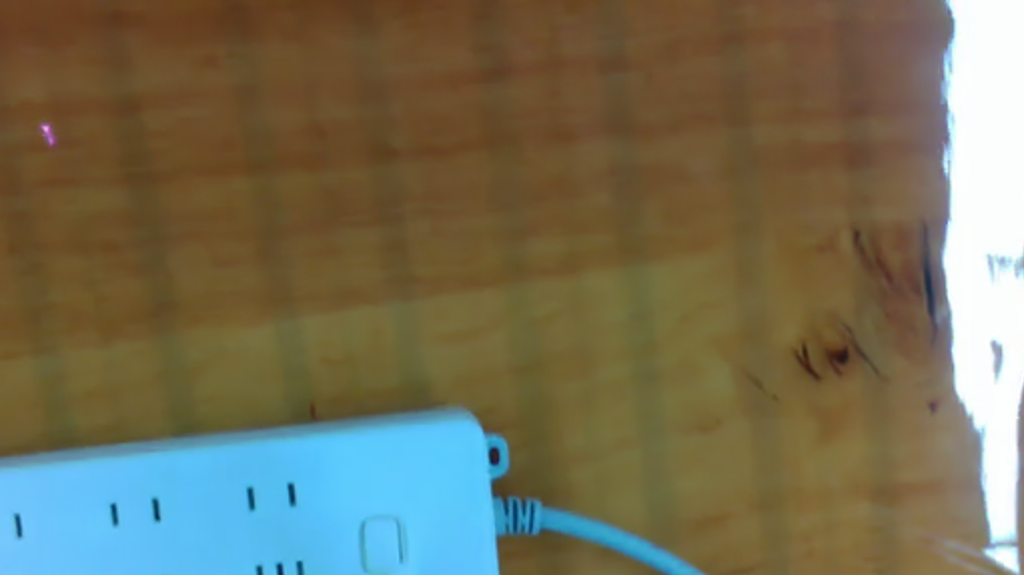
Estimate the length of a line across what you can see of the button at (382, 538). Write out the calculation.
Real size: about 1.9 cm
Edges: (382, 515), (382, 573)
Apparent size = 573 - 515 = 58 px
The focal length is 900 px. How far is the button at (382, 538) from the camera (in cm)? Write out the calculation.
Distance from the camera = focal length * real size / apparent size = 900 * 1.9 / 58 = 29.5 cm
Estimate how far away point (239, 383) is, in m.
0.303
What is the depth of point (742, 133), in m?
0.302
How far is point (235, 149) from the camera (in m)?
0.293
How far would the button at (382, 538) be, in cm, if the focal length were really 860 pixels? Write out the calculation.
Distance from the camera = focal length * real size / apparent size = 860 * 1.9 / 58 = 28.2 cm
